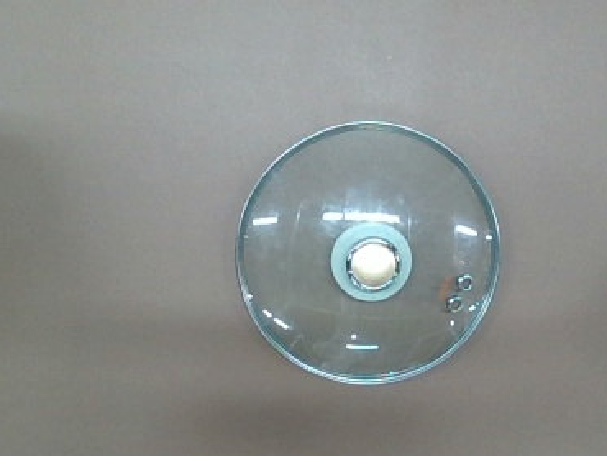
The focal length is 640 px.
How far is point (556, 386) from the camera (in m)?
0.60
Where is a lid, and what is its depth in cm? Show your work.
Position in the image: (368, 248)
Edge pixels: (274, 346), (460, 161)
Span in pixels = √((460 − 274)² + (346 − 161)²) = 262 px
Actual span ≈ 23.8 cm
Depth = focal length × actual span / span in pixels = 640 × 23.8 / 262 = 58.1 cm
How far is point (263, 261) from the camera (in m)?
0.58
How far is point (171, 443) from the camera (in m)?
0.61
